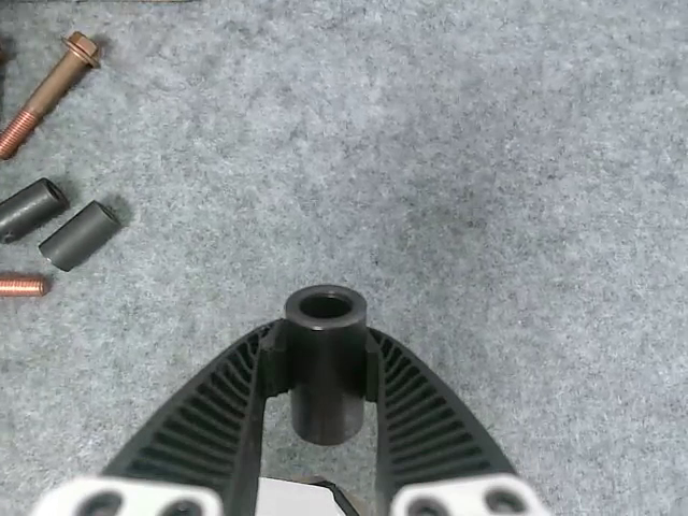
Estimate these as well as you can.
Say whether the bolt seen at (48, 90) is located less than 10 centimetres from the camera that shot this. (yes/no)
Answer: No.
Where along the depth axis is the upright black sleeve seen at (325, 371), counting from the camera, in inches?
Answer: Estimated at 4.7 inches.
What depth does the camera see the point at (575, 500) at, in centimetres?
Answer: 26.1 centimetres, roughly.
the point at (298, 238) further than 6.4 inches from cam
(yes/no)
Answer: Yes.
